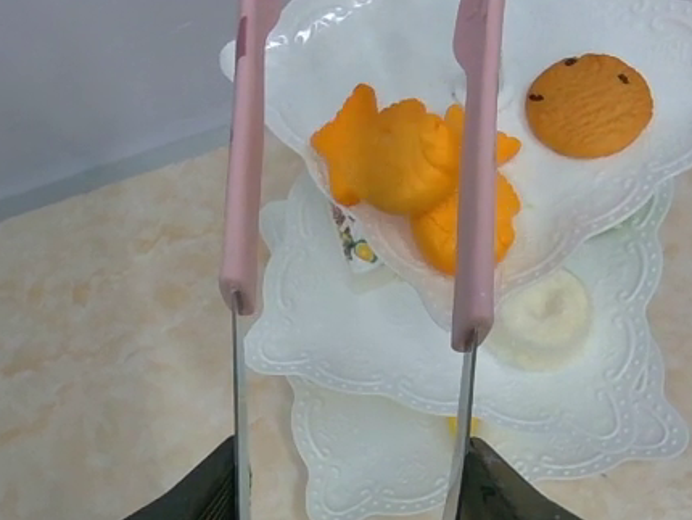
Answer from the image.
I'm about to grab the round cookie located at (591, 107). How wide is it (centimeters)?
4.5 cm
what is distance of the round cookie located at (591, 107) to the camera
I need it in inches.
9.6 in
